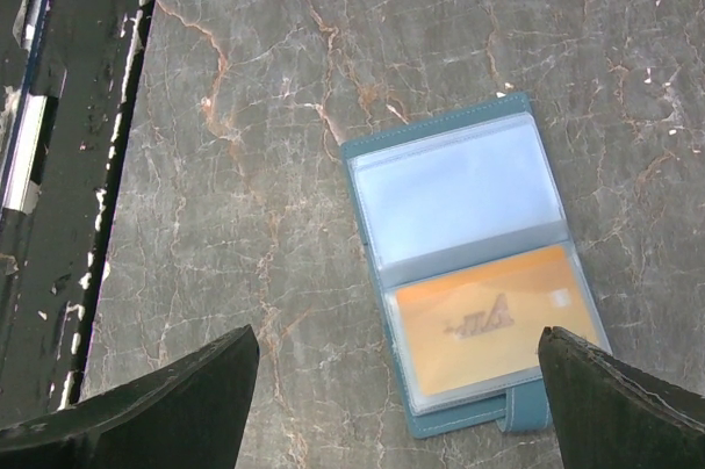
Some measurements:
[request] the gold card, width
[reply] 5.3 centimetres.
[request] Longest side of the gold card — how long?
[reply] 8.6 centimetres.
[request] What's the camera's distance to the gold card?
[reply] 24.1 centimetres.
